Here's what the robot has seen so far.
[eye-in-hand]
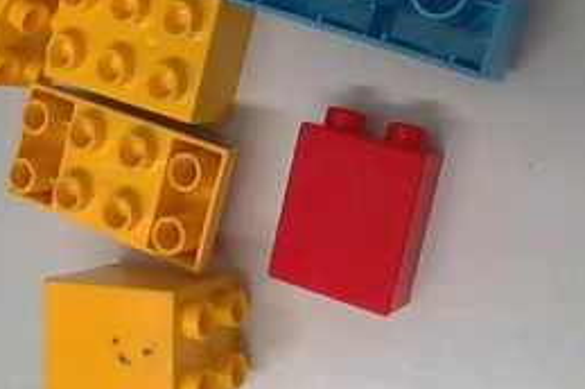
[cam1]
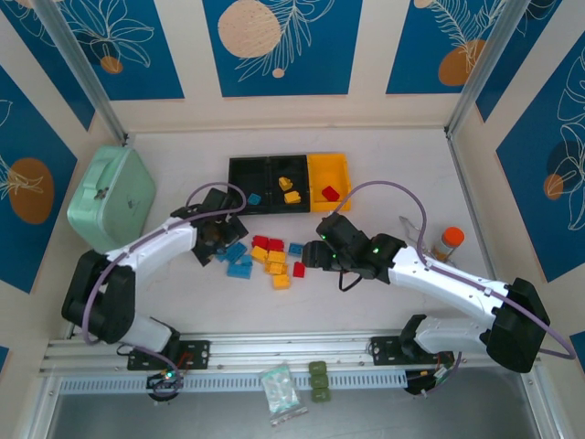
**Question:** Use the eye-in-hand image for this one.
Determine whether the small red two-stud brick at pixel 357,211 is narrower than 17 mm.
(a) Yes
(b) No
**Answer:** (b) No

